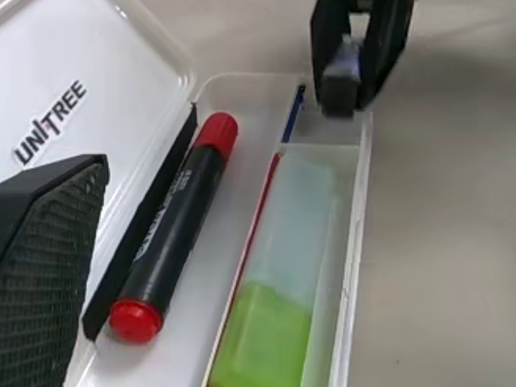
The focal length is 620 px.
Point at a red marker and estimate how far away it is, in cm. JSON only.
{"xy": [140, 305], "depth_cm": 20.8}
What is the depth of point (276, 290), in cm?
20.9
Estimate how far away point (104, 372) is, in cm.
20.1
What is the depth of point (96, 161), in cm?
10.3
